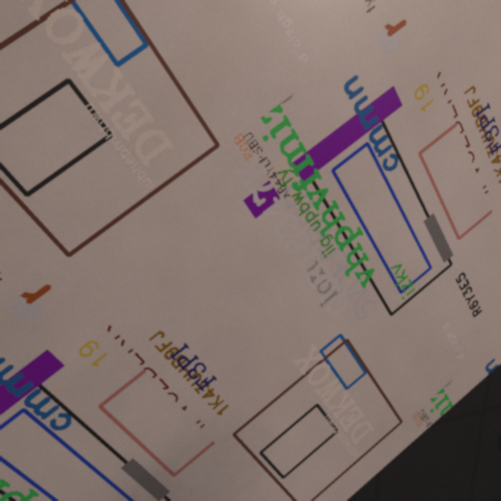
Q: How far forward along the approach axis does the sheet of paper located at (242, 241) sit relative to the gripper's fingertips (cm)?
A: 5.6 cm
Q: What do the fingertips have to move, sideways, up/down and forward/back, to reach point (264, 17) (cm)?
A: right: 0.6 cm, up: 8.1 cm, forward: 6.4 cm
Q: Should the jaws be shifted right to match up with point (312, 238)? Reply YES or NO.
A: YES
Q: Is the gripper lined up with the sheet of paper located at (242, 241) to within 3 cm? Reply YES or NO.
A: YES
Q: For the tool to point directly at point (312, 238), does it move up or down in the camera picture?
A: up
